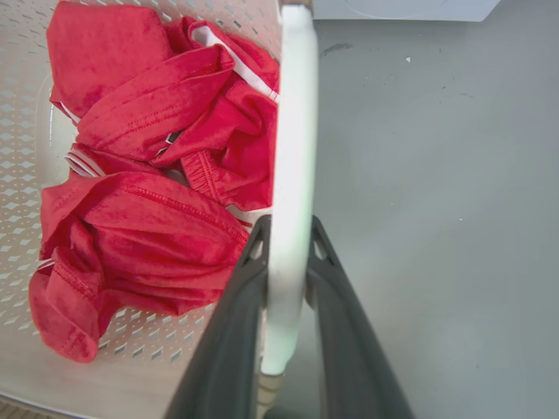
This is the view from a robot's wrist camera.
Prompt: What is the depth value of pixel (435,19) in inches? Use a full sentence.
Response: The estimated depth of pixel (435,19) from the camera is 14.4 in.

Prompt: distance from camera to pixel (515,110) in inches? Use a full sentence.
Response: Relative to the camera, pixel (515,110) sits at a depth of 14.5 in.

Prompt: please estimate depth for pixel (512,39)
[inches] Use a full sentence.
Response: Looking through the camera, pixel (512,39) is about 14.2 in away.

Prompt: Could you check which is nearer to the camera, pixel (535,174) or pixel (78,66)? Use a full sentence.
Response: Between pixel (535,174) and pixel (78,66), the one closer to the camera is pixel (78,66).

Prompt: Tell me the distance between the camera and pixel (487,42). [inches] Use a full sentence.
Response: The distance between the lens and pixel (487,42) is 14.5 in.

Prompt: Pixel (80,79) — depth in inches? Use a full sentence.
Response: The image puts pixel (80,79) at a depth of 8.6 in.

